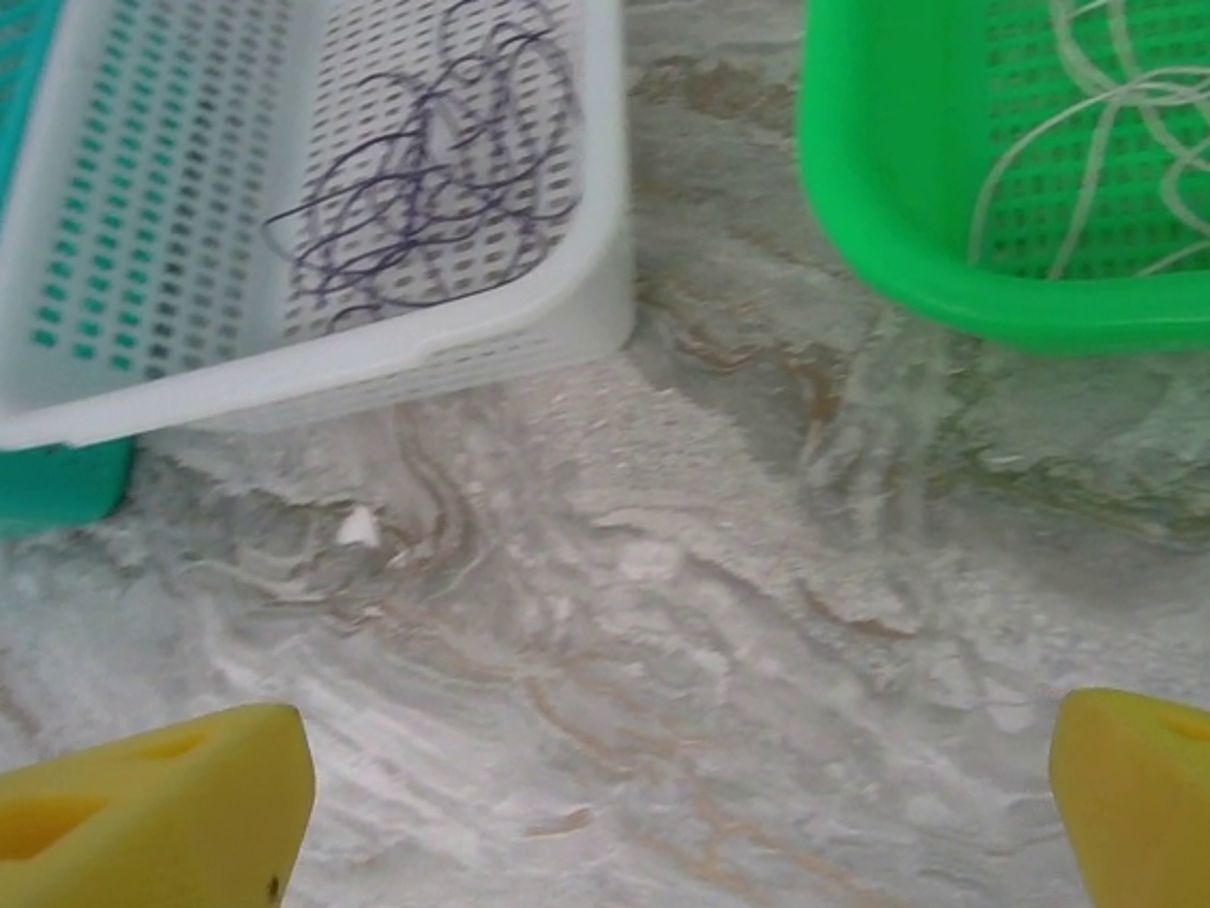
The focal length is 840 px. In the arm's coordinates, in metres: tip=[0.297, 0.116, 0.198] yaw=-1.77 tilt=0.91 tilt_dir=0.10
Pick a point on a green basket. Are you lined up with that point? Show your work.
Green basket: at (883, 228)
Where the gripper would land if it went straight down: (895, 767)
Gap right in the picture ≈ 0.025 m
Gap up in the picture ≈ 0.119 m
Picture right, in the arm's axes = (cos(yaw), sin(yaw)) = (cos(-1.77), sin(-1.77)) = (-0.198, -0.980)
Picture up, in the arm's axes = (-sin(yaw), cos(yaw)) = (0.980, -0.198)
Move = gap right × picture right + gap up × picture up = 0.025 × (-0.198, -0.980) + 0.119 × (0.980, -0.198) = (0.112, -0.048) m
Target = tip + move = (0.297, 0.116) + (0.112, -0.048) = (0.409, 0.068) m
Distance to move = √(0.112² + (-0.048)²) = 0.122 m
Lined up (within 0.02 m)? 0.122 ≥ 0.02, so no
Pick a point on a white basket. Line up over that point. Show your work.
White basket: at (307, 388)
Where the gripper would land if it went straight down: (895, 767)
Gap right in the picture ≈ -0.144 m
Gap up in the picture ≈ 0.105 m
Picture right, in the arm's axes = (cos(yaw), sin(yaw)) = (cos(-1.77), sin(-1.77)) = (-0.198, -0.980)
Picture up, in the arm's axes = (-sin(yaw), cos(yaw)) = (0.980, -0.198)
Move = gap right × picture right + gap up × picture up = -0.144 × (-0.198, -0.980) + 0.105 × (0.980, -0.198) = (0.131, 0.120) m
Target = tip + move = (0.297, 0.116) + (0.131, 0.120) = (0.428, 0.236) m
Distance to move = √(0.131² + 0.120²) = 0.178 m
Lined up before moving (within 0.02 m)? 0.178 ≥ 0.02, so no
